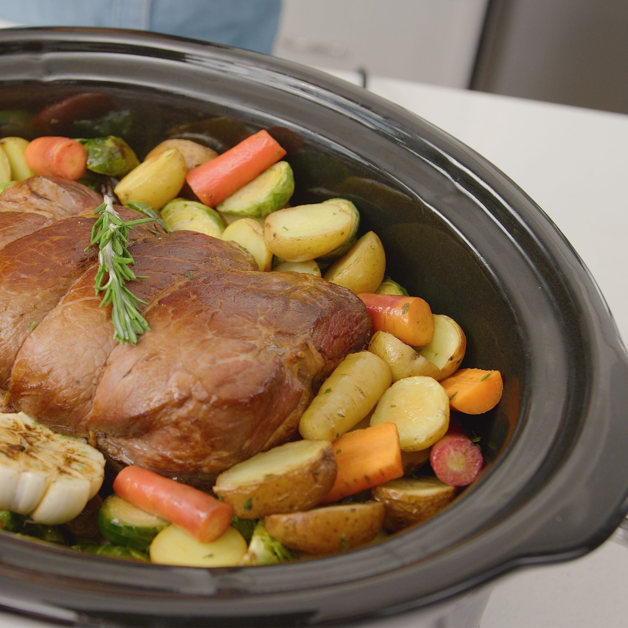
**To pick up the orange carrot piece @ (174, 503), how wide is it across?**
0.017 meters

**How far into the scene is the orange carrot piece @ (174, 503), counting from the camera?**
0.425 meters

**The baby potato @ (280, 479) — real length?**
0.051 meters

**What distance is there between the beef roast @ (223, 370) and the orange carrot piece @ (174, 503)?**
0.061 meters

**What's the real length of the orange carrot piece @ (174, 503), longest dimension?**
0.053 meters

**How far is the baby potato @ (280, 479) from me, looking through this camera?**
0.421 meters

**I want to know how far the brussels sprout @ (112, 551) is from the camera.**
0.435 meters

